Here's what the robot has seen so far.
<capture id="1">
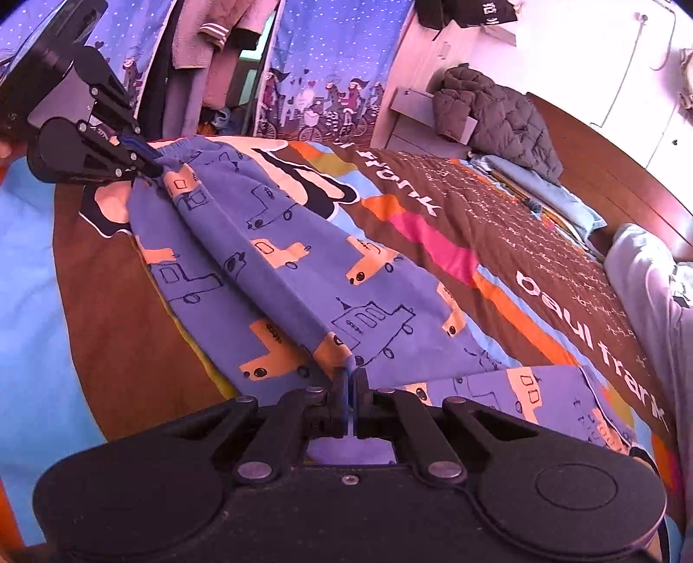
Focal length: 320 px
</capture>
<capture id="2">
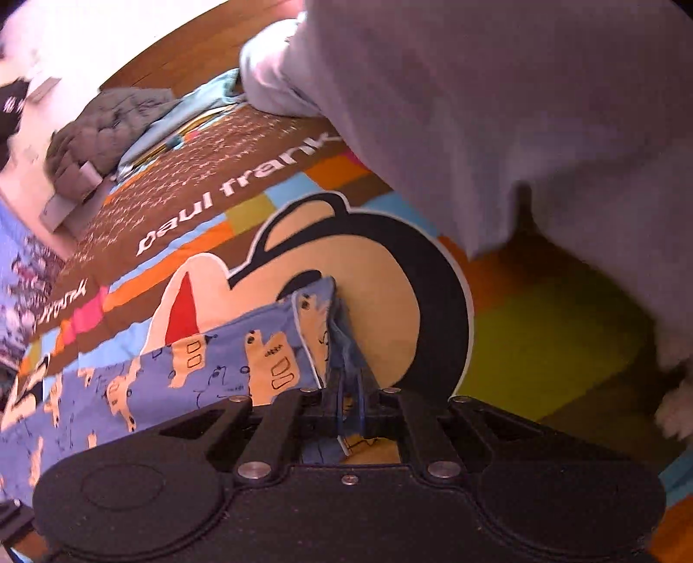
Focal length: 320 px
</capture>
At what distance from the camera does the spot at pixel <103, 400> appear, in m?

0.266m

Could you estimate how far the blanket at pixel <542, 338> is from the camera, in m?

0.168m

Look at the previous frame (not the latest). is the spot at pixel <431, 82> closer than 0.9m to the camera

No

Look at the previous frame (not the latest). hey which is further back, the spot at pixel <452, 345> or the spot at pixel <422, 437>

The spot at pixel <452, 345>

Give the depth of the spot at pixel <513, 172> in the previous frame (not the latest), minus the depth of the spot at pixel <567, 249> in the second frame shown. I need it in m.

1.110m

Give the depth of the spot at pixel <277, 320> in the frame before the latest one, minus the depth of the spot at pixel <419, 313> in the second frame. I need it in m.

-0.030m

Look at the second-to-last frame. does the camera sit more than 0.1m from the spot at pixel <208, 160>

Yes

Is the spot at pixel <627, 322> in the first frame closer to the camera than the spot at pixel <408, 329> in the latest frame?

No

